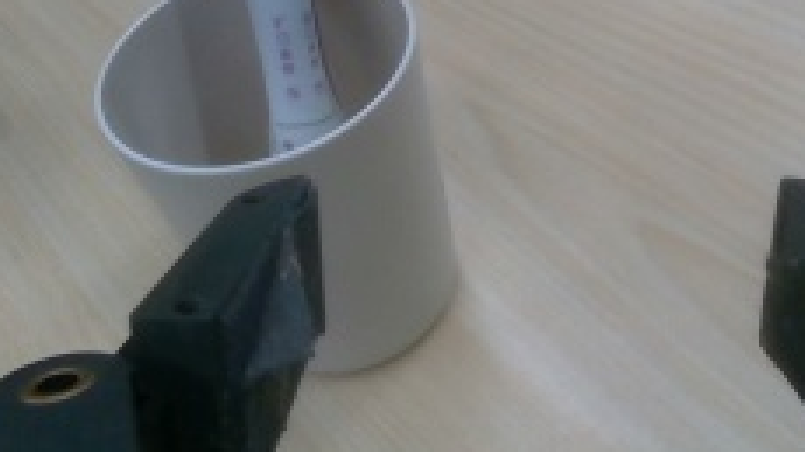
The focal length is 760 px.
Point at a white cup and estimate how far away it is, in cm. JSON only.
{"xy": [180, 92], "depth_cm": 20.3}
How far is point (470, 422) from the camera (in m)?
0.215
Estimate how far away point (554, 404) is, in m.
0.216
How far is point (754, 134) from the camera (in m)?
0.273
